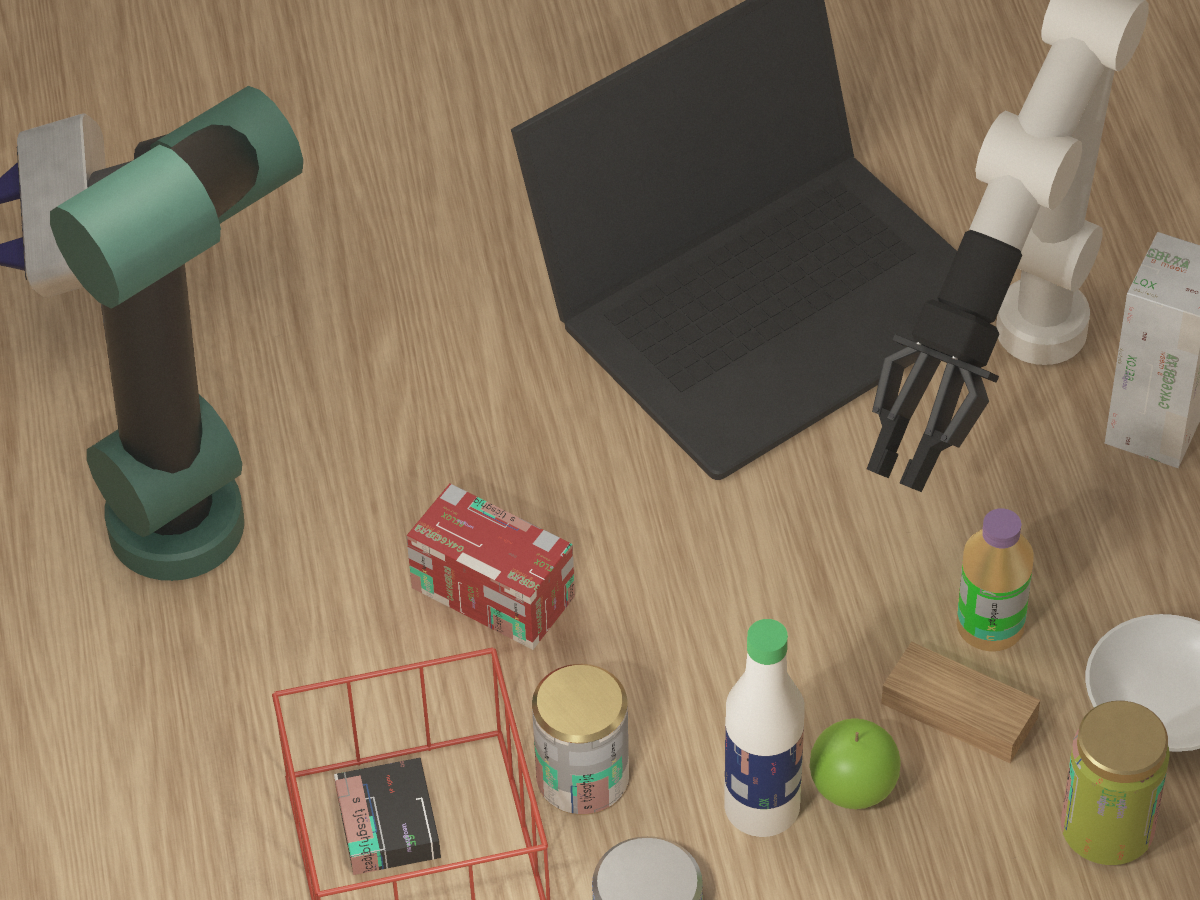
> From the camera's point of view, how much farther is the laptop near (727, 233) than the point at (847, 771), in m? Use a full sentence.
Compared with the point at (847, 771), the laptop near (727, 233) is farther from the lens by 0.41 m.
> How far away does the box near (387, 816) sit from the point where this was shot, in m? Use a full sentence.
In this image, the depth of the box near (387, 816) is roughly 2.75 m.
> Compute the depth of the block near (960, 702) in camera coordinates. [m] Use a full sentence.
Seen from the camera, the block near (960, 702) lies at a depth of 2.81 m.
